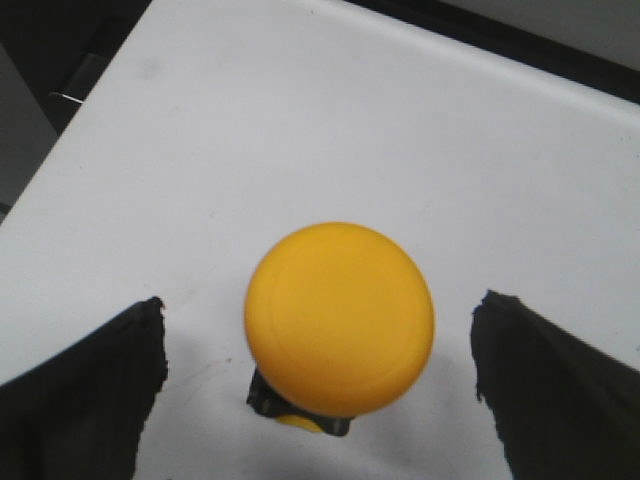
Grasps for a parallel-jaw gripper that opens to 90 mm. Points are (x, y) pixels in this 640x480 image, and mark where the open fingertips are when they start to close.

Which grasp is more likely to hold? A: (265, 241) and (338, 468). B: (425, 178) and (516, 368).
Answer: A

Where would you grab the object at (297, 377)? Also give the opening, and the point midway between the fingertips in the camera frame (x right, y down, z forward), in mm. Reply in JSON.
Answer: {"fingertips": [[226, 264], [425, 416]], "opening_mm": 62, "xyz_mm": [0, 30, 124]}

